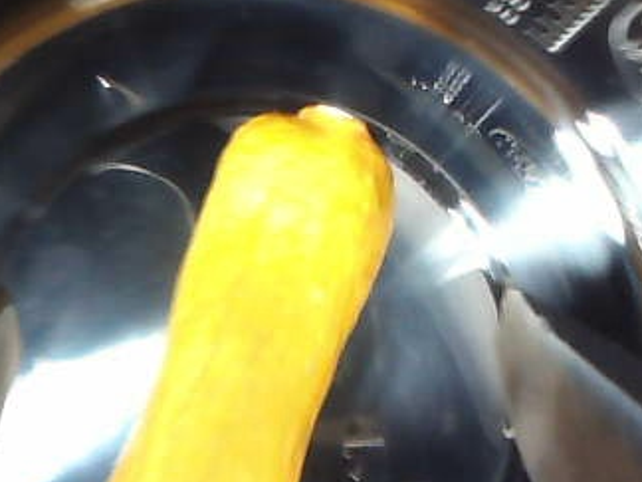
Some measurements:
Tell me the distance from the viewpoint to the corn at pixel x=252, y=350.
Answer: About 6.4 inches
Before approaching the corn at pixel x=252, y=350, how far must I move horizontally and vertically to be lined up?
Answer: Left 0.0 inches, down 0.9 inches
